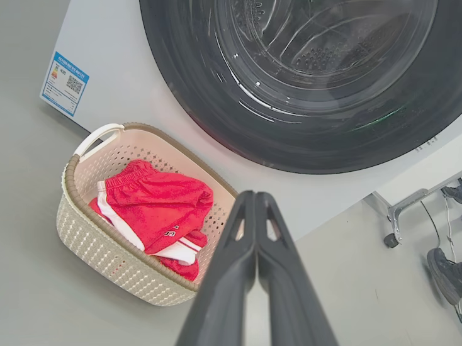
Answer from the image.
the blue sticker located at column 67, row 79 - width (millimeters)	68
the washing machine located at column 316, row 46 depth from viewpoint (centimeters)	44
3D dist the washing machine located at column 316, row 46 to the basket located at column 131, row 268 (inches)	15
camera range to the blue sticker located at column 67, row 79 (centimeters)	50
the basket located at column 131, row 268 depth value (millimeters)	394
